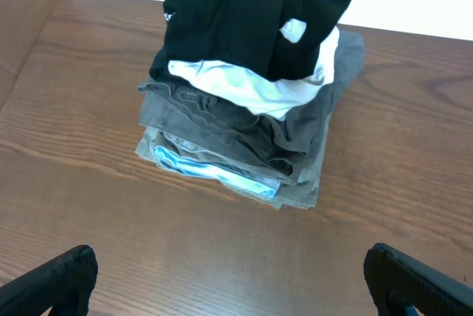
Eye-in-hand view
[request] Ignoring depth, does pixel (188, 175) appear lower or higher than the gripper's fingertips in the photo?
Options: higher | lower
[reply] higher
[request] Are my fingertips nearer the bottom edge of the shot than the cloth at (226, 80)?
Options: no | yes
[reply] yes
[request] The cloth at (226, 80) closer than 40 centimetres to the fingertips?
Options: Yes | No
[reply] Yes
